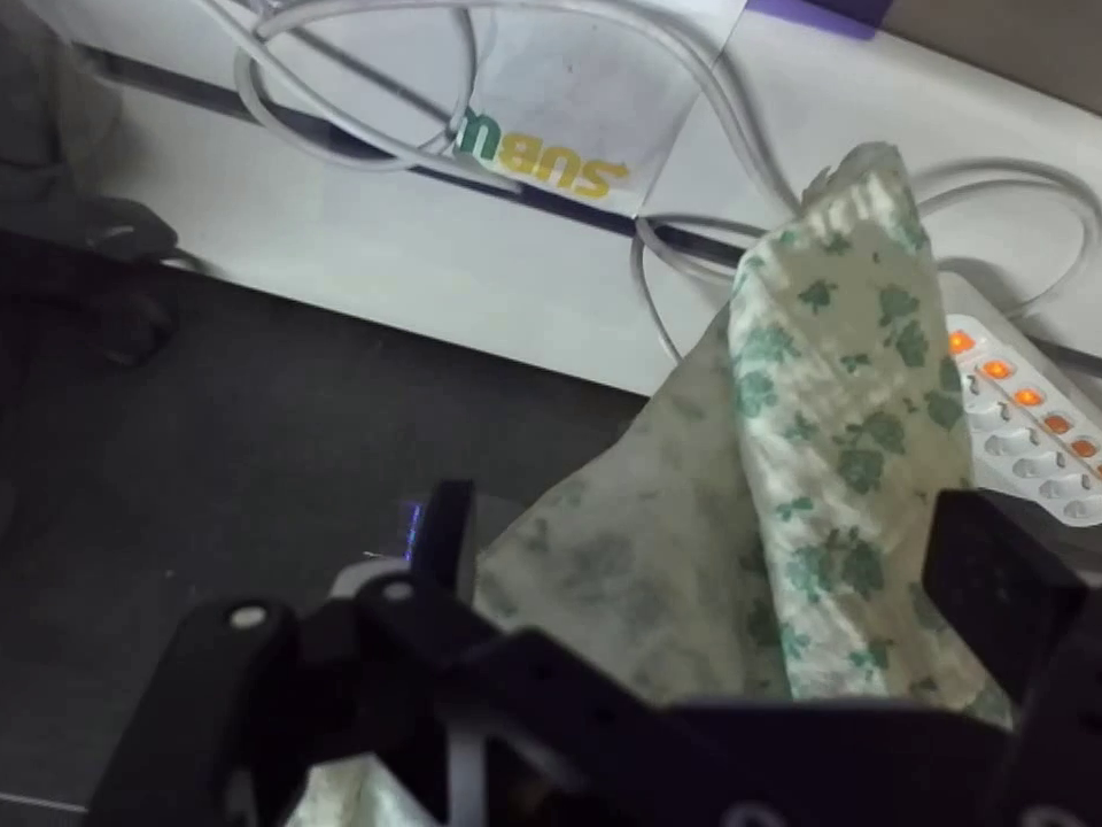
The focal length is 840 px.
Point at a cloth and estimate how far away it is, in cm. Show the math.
Position in the image: (709, 561)
Opposite edges: (552, 490), (966, 429)
Apparent span = √((966 - 552)² + (490 - 429)²) = 418 px
Real span ≈ 11.6 cm
Distance from the camera = focal length × real span / apparent span = 840 × 11.6 / 418 = 23.3 cm
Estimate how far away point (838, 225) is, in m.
0.235
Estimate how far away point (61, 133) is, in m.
0.544
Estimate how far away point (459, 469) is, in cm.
64.4
